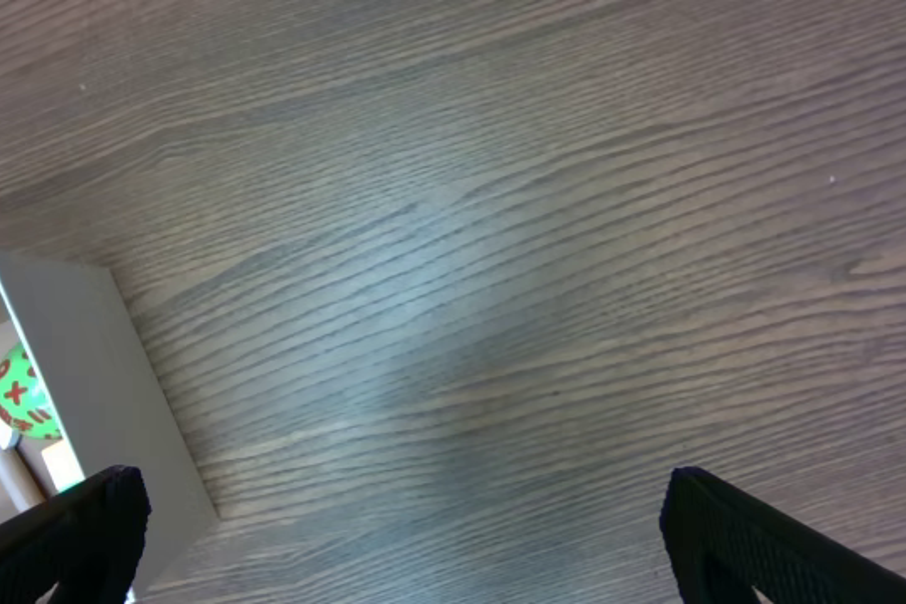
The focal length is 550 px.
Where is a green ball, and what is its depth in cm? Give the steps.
Position in the image: (22, 403)
Edge pixels: (2, 361), (38, 437)
Apparent size = sqrt((38 - 2)^2 + (437 - 361)^2) = 84 px
True size: about 4.7 cm
Depth = focal length * true size / apparent size = 550 * 4.7 / 84 = 30.8 cm
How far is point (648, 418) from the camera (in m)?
0.34
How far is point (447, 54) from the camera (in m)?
0.36
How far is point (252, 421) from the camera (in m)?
0.36
